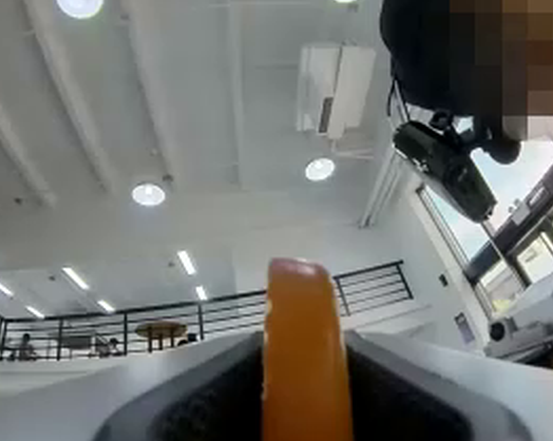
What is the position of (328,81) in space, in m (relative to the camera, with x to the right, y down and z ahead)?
(0.737, -1.997, 4.280)

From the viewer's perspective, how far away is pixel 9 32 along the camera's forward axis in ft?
11.65

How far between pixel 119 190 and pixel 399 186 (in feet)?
19.50

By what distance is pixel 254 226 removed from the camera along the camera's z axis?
6907mm

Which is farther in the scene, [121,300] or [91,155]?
[121,300]

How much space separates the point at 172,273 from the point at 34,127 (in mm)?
4808

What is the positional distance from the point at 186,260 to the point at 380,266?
15.248 feet

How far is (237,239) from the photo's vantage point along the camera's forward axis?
6764mm

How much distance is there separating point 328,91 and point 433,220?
298.3 cm

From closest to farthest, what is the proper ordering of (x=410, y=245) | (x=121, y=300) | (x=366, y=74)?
(x=366, y=74)
(x=410, y=245)
(x=121, y=300)

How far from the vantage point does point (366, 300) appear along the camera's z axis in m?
5.86

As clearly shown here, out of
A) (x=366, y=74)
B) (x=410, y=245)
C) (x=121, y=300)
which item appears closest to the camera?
(x=366, y=74)

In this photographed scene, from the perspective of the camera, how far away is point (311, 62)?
407.6 centimetres

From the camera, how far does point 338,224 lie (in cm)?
693.0

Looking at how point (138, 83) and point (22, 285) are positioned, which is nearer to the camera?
point (138, 83)

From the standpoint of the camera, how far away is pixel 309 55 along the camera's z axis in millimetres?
4006

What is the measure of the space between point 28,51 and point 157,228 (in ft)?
13.74

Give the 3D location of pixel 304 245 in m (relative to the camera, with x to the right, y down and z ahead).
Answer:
(0.590, 0.535, 6.673)

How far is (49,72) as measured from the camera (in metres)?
4.28

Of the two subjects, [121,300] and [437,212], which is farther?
[121,300]

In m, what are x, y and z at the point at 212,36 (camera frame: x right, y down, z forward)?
(-1.005, -2.749, 4.321)

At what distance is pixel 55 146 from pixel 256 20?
4.45 meters

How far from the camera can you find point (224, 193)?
722.4cm
